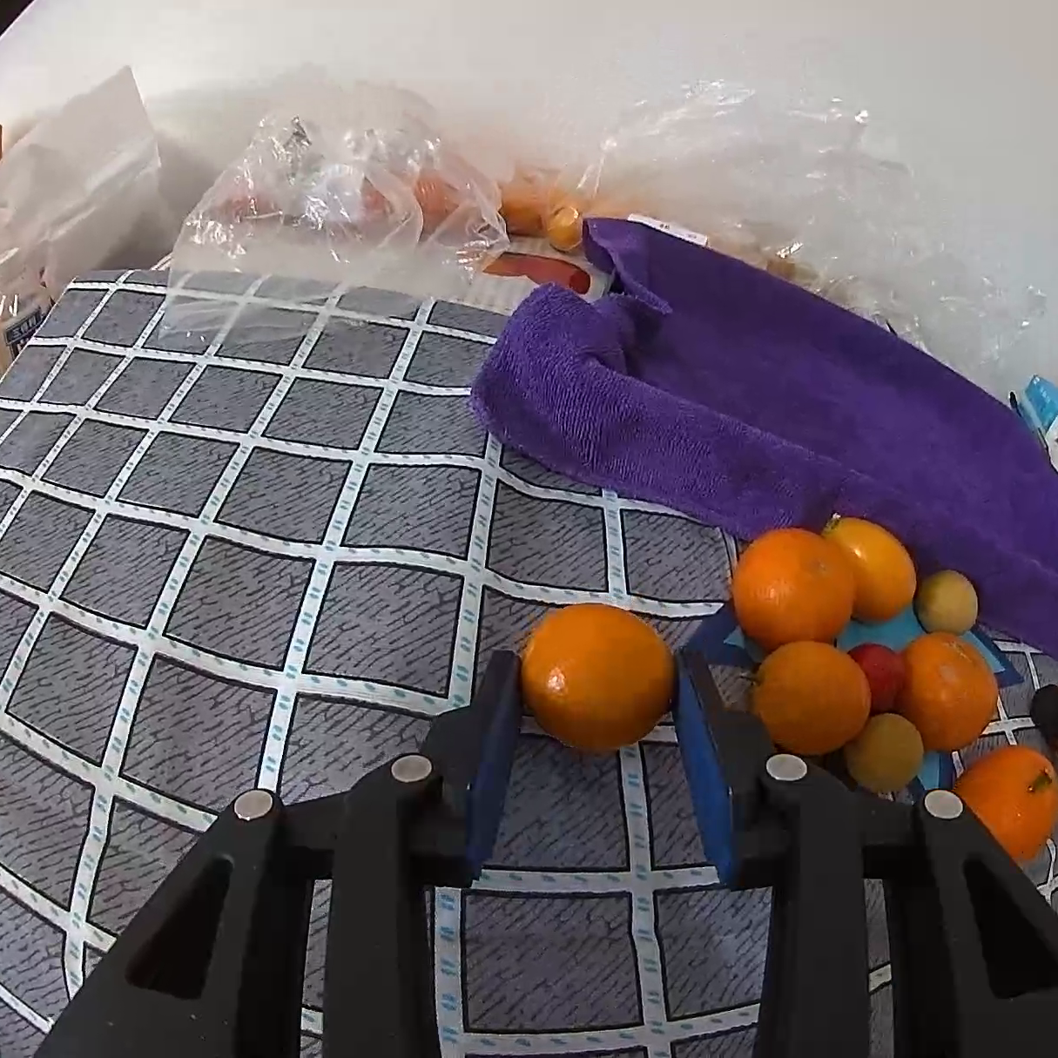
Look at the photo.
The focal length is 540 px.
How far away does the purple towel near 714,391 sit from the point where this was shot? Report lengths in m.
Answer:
0.240 m.
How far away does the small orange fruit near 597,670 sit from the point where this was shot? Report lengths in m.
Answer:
0.105 m.
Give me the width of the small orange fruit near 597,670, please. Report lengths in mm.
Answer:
33 mm.
